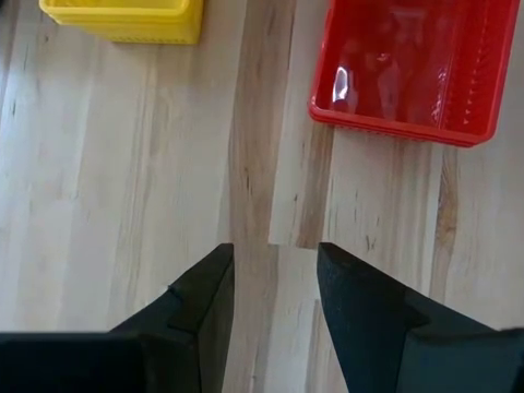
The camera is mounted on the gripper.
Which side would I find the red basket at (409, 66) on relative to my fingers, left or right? Right
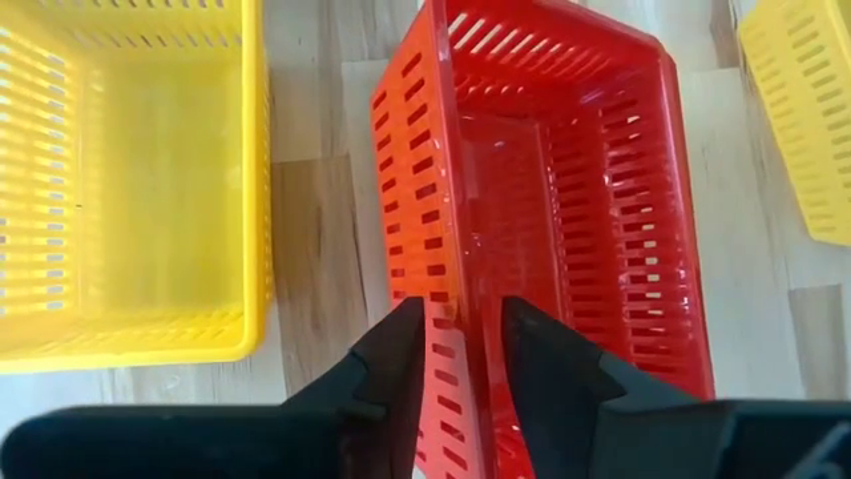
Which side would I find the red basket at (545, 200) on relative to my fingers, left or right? Right
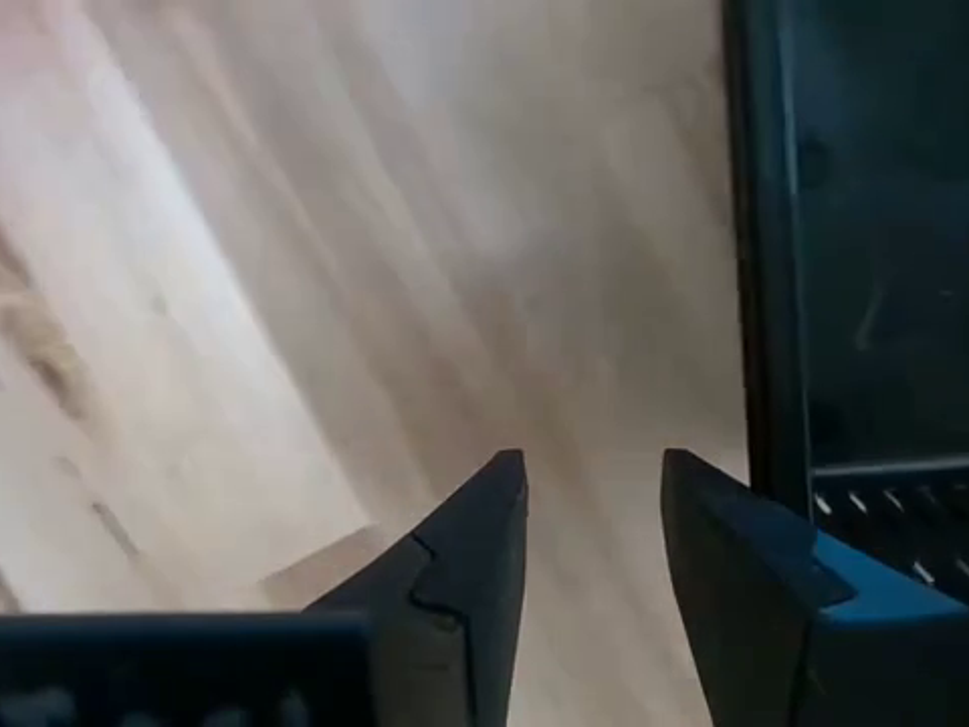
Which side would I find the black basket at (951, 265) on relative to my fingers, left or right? Right
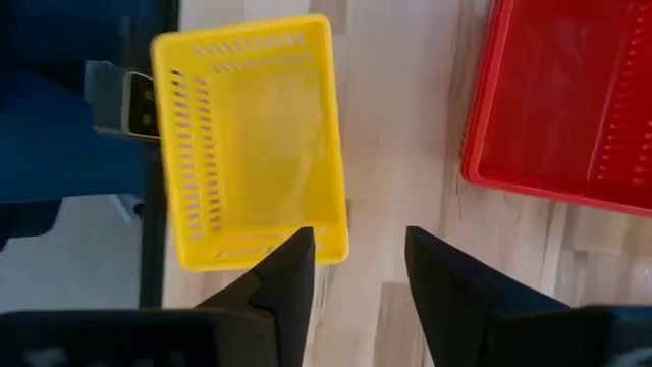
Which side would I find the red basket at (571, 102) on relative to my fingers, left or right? Right
